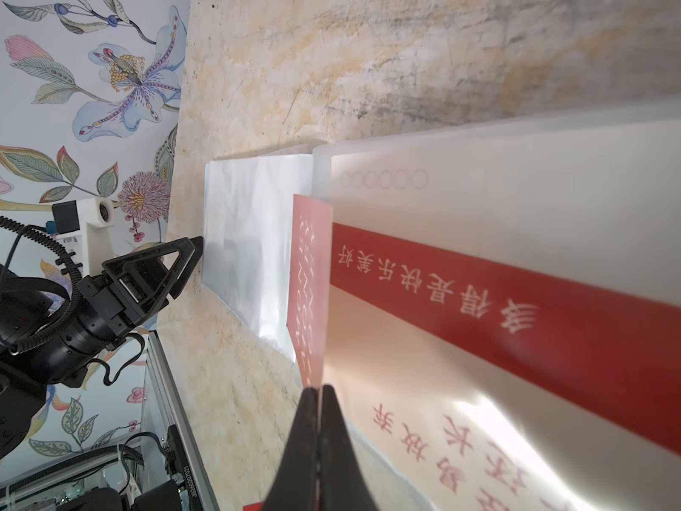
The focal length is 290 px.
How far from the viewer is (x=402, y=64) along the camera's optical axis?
0.155m

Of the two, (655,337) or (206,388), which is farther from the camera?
(206,388)

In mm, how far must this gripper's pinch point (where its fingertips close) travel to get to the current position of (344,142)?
142

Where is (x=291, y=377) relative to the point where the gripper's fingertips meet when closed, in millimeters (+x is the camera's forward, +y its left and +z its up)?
(132, 32, -43)

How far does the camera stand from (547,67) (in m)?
0.113

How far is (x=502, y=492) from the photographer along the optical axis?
0.318 feet

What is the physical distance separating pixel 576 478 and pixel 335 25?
0.234 m

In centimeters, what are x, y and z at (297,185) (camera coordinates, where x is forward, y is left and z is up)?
(21.0, 3.3, 4.9)

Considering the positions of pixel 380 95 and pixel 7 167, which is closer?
pixel 380 95

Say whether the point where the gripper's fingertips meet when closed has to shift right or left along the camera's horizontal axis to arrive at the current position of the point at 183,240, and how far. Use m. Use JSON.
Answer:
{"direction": "left", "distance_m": 0.153}

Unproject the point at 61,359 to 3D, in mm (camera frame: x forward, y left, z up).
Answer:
(258, 272, -95)

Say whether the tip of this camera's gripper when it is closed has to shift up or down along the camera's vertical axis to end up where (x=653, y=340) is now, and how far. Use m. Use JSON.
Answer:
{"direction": "up", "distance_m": 0.029}

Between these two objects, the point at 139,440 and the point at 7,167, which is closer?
the point at 7,167

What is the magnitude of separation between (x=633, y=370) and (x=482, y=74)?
113 mm

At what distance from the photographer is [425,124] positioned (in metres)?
0.147

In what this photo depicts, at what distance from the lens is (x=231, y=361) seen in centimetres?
30.5

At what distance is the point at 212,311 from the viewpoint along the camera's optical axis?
13.46 inches

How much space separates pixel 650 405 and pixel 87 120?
609 millimetres

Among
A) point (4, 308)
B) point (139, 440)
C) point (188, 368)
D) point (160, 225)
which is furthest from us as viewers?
point (139, 440)

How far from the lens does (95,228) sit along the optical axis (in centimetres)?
27.7

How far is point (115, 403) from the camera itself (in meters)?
0.604

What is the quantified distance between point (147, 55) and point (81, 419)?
0.680m

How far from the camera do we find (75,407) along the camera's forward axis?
550mm

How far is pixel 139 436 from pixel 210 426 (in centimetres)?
48.6

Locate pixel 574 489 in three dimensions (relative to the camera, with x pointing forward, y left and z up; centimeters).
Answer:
(8.4, -6.2, -5.8)

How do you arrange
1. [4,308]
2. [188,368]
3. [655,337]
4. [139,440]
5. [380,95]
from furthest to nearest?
[139,440] > [188,368] > [4,308] > [380,95] > [655,337]

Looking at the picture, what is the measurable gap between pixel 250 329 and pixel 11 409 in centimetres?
21.2
